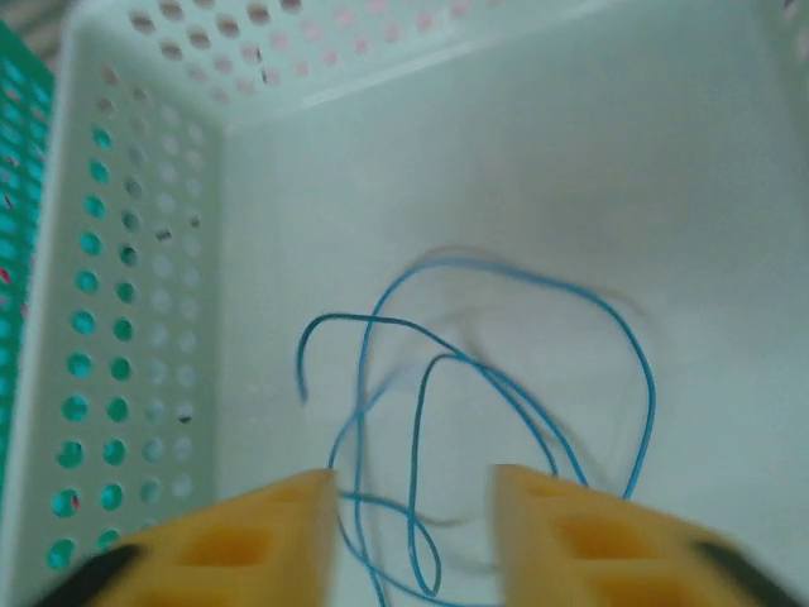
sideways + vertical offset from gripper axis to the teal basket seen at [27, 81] left: 6.8 inches, up: 2.5 inches
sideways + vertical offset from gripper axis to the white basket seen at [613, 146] right: 3.0 inches, up: 1.7 inches
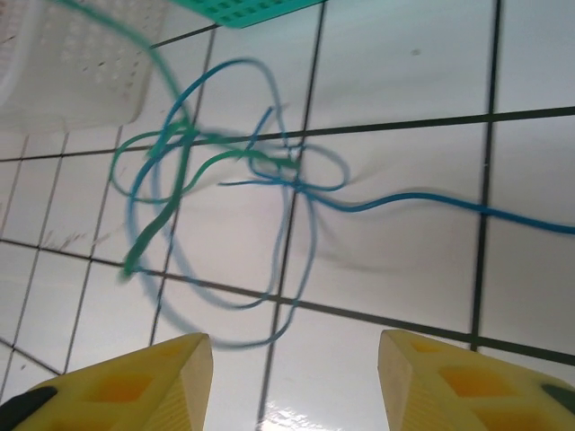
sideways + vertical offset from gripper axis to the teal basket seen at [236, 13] left: 1.5 inches, up: 3.6 inches
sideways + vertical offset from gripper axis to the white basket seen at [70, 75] left: 6.0 inches, up: 2.1 inches
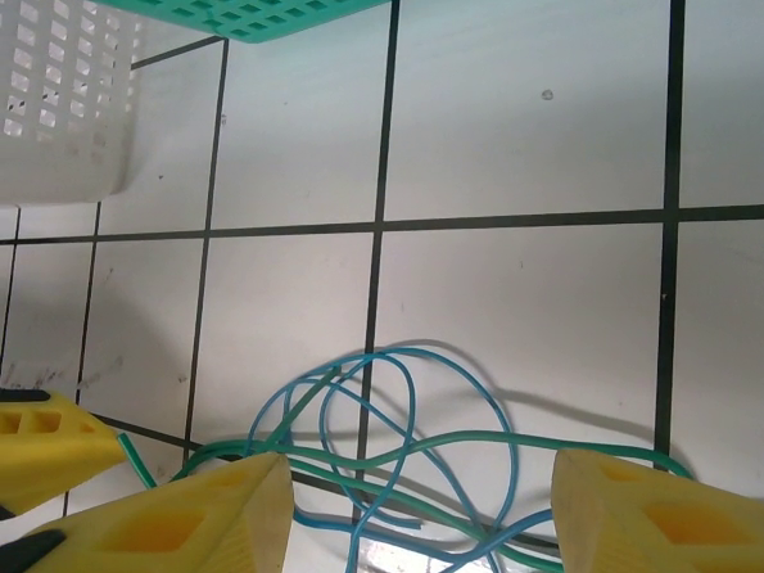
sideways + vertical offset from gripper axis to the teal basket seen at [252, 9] left: 2.5 inches, up: 3.3 inches
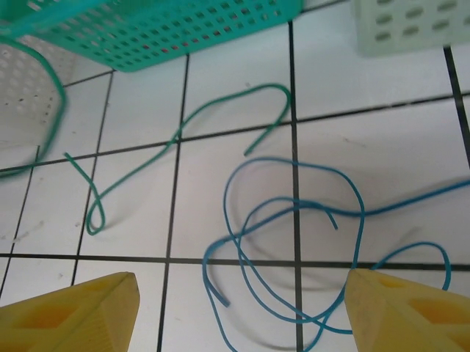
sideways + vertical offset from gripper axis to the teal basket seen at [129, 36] left: 3.5 inches, up: 2.8 inches
